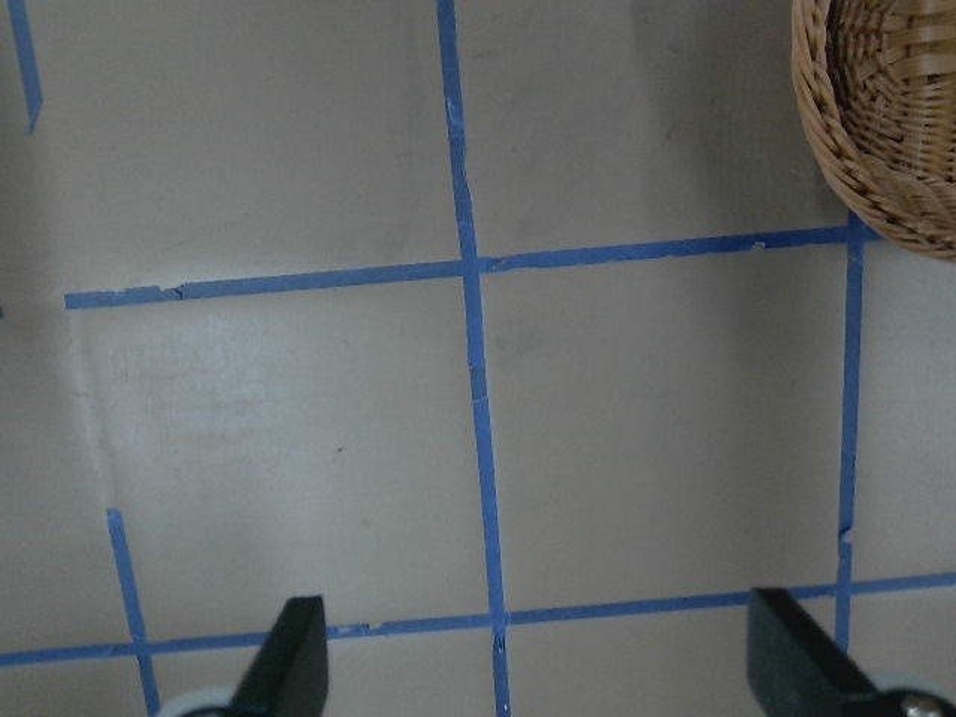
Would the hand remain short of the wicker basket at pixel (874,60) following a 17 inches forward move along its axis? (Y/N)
N

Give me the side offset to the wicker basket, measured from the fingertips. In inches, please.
8.2 inches right

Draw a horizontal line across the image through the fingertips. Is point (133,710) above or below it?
below

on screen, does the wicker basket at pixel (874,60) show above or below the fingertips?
above

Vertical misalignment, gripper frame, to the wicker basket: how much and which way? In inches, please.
7.8 inches up

